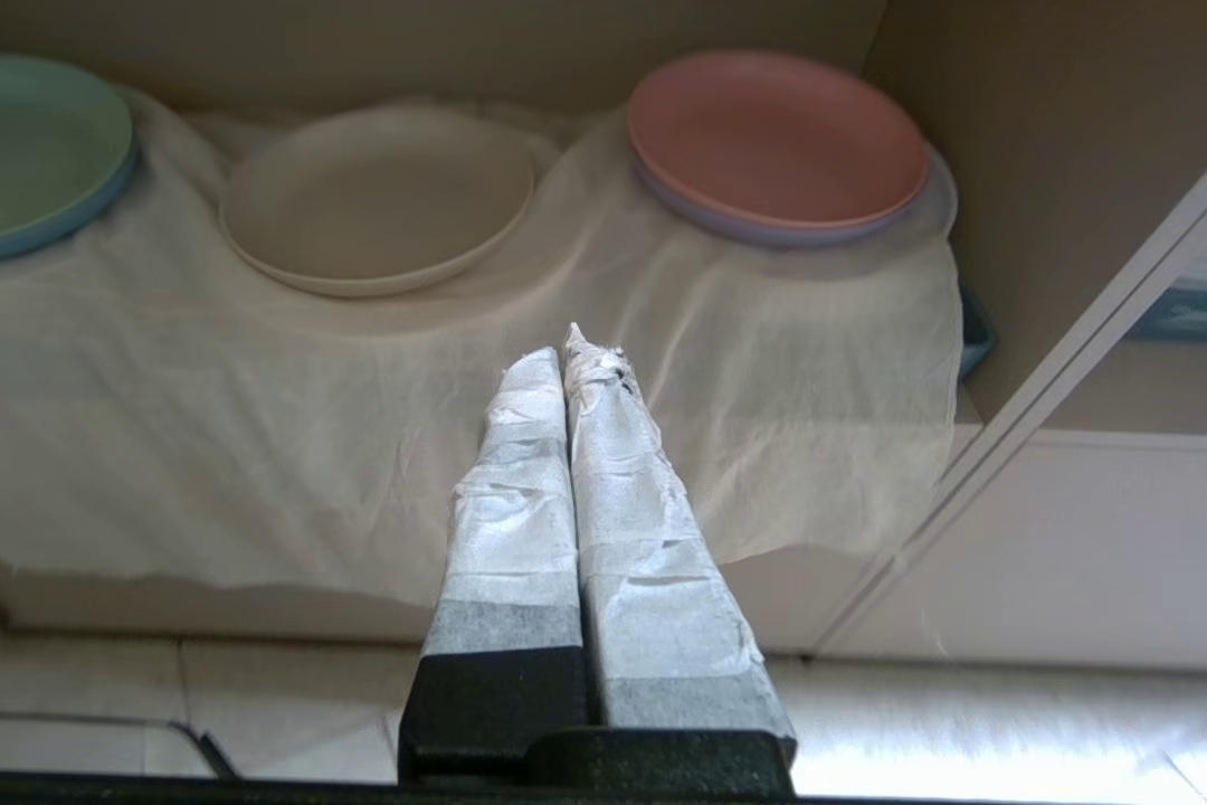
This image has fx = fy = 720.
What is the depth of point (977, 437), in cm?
46.7
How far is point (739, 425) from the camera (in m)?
0.46
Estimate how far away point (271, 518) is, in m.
0.50
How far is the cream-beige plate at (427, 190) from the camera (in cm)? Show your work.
Real size ~ 21.8 cm
Opposite edges: (225, 234), (548, 165)
Size in pixels = sqrt((548 - 225)**2 + (234 - 165)**2) = 330 px
Distance = focal length * real size / size in pixels = 720 * 21.8 / 330 = 47.6 cm
